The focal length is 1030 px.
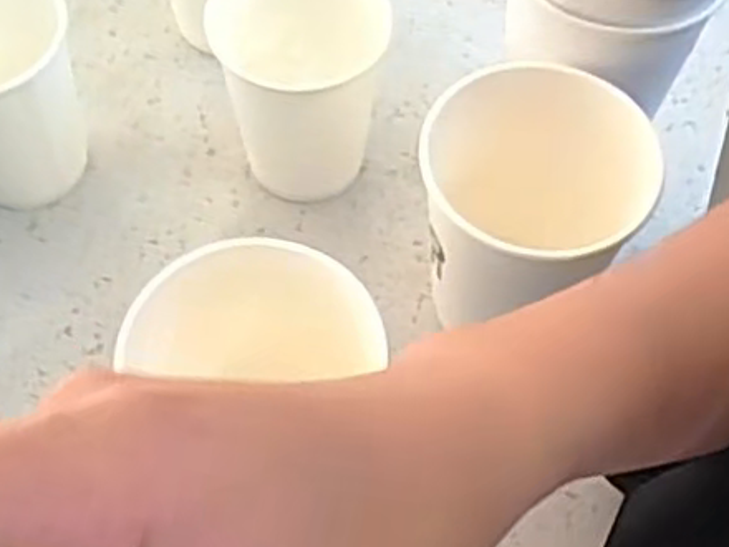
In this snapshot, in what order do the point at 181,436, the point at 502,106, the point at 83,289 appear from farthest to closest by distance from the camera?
the point at 83,289 > the point at 502,106 > the point at 181,436

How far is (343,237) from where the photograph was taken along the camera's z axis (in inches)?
19.25

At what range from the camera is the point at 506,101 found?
0.41 meters

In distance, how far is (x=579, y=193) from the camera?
425 mm

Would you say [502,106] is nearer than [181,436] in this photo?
No

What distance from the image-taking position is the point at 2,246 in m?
0.48

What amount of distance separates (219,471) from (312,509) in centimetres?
1.7

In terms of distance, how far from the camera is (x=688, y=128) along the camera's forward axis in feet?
1.72

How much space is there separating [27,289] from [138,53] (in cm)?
14.3

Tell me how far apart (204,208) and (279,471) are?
0.34 m

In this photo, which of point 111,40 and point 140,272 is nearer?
point 140,272

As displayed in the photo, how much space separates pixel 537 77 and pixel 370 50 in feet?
0.23

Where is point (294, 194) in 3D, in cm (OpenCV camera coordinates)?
(-3.4, -3.8, 49.6)

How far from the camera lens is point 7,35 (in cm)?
42.6

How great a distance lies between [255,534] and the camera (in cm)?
15.7

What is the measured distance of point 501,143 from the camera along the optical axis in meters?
0.42

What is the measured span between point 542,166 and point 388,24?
0.283 ft

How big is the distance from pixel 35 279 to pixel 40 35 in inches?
4.40

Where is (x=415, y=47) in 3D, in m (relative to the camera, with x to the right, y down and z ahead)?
(0.027, -0.119, 0.546)

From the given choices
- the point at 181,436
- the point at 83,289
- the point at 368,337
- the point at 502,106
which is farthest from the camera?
the point at 83,289

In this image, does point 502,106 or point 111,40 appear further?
point 111,40

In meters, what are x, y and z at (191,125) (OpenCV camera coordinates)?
(-0.086, -0.074, 0.516)

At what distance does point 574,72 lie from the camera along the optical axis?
0.40 m
